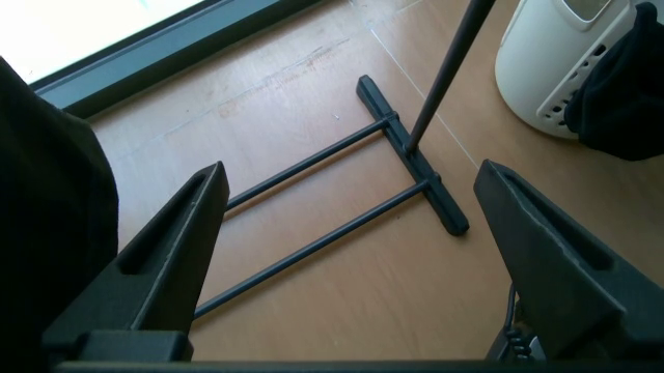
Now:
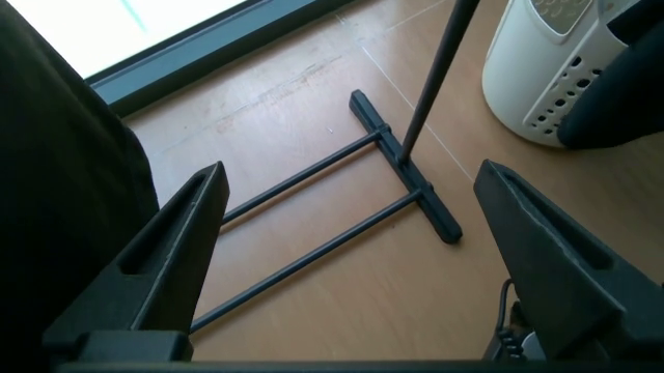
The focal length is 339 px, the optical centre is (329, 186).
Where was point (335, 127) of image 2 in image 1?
[341, 114]
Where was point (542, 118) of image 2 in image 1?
[557, 109]
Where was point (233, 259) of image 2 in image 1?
[236, 247]
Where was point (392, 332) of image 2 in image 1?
[395, 323]
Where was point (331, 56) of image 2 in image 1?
[338, 38]
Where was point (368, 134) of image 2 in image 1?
[376, 121]
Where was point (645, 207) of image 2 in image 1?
[659, 203]
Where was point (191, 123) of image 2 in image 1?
[193, 107]
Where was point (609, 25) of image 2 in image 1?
[638, 12]
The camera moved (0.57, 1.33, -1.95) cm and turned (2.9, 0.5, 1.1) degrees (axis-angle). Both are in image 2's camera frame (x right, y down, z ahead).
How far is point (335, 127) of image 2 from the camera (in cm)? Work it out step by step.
Match in image 1: (341, 114)
Lens distortion: small
Without the rotation = (341, 114) rotated by (-2.9, -0.5, -1.1) degrees = (337, 132)
Disparity in y = 132 − 127 = 5 px, too small to triangulate
Estimated depth ≈ 97.5 cm
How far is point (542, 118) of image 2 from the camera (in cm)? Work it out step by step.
Match in image 1: (557, 109)
Lens distortion: small
Without the rotation = (557, 109) rotated by (-2.9, -0.5, -1.1) degrees = (549, 123)
Disparity in x = 549 − 542 = 7 px, too small to triangulate
Estimated depth ≈ 83.1 cm
